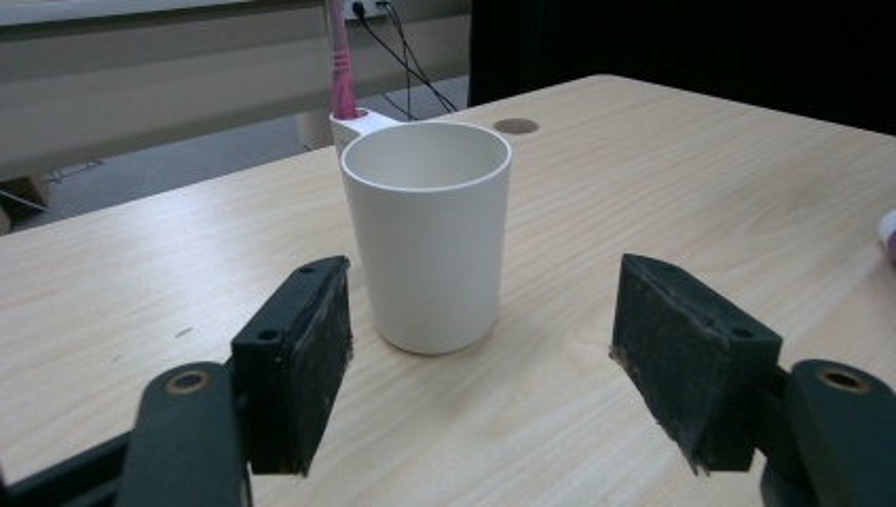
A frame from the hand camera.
The cup is roughly 2.7 in across.
From one end to the other, the cup is roughly 4.6 in.
Measured from the camera, the cup is 9.6 in away.
